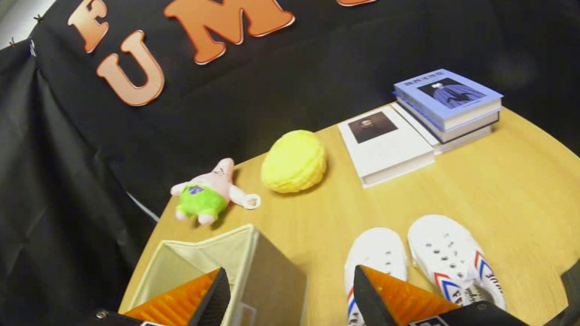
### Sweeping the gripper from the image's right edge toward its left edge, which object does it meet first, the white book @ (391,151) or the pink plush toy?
The white book.

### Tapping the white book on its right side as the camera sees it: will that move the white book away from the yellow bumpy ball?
No.

